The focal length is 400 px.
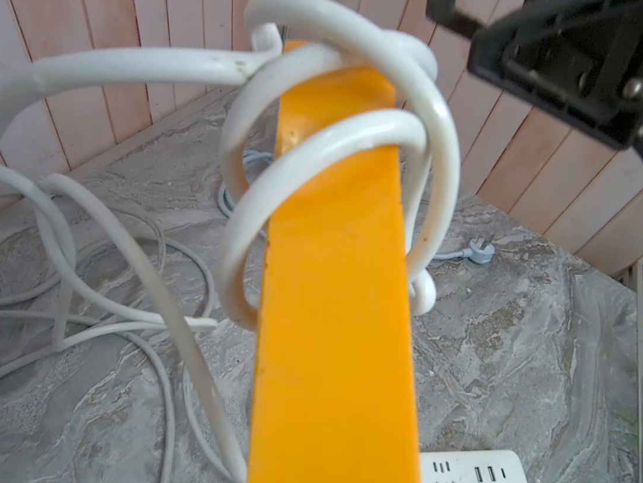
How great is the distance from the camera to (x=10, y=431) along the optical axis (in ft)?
0.984

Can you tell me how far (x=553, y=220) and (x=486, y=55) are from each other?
1.985 ft

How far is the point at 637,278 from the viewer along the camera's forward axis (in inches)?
24.34

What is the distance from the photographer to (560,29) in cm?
16.4

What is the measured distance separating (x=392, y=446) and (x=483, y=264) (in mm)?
530

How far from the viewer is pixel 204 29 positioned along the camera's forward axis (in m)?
0.596

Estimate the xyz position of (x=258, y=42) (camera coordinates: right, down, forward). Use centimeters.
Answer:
(-1.4, -4.1, 9.5)

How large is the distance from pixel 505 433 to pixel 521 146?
0.432 meters

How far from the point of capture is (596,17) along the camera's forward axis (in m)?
0.161

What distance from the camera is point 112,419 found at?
0.320 metres

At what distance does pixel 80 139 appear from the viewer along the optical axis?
19.48 inches

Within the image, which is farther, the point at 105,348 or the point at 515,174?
the point at 515,174

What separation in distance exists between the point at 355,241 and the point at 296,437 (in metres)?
0.036

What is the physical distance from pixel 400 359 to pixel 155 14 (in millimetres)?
565

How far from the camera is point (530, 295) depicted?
1.749ft

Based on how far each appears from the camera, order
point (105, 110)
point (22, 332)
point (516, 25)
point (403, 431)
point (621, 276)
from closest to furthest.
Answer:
point (403, 431)
point (516, 25)
point (22, 332)
point (105, 110)
point (621, 276)

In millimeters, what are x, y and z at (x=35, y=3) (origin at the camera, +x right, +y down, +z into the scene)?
(-261, -201, 397)

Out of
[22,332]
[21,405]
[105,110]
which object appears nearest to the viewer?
[21,405]

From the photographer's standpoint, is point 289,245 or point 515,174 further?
point 515,174

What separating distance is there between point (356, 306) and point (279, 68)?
50 mm

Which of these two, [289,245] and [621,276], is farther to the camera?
[621,276]

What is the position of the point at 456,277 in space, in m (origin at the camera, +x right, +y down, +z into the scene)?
(0.180, 0.048, 0.520)

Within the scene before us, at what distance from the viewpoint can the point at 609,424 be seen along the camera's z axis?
43.0cm
